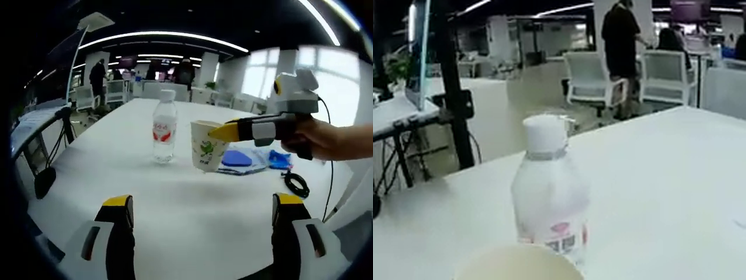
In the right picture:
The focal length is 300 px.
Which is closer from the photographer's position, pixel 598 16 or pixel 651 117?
pixel 651 117

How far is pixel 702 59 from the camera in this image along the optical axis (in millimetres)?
3299

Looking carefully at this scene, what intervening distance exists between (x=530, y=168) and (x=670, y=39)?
3046 mm

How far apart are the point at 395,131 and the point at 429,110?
6.5cm

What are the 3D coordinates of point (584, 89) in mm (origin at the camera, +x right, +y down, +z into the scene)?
(279, -549, 3170)

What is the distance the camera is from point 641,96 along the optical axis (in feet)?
9.62

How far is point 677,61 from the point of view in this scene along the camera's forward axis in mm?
2575

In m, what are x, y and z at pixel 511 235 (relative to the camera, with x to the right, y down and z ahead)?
(-0.060, 0.122, 0.362)

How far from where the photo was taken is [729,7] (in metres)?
4.20

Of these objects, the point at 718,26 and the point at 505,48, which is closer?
the point at 718,26

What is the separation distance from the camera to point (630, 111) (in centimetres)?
314.5

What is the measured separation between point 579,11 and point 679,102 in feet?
11.81

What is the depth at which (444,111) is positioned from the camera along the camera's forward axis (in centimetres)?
48.4

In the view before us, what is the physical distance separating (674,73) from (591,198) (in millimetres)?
2554

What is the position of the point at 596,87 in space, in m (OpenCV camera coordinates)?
(0.387, -0.547, 3.056)

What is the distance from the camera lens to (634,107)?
314.8cm

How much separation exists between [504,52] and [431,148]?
124.63 inches

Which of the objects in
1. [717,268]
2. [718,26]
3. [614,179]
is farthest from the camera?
[718,26]

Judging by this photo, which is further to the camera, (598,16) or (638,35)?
(598,16)

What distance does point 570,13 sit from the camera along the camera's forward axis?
5426 mm

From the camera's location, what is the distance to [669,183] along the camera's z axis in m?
0.48

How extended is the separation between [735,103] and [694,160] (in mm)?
543

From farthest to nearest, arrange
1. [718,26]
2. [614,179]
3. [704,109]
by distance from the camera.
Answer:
[718,26], [704,109], [614,179]
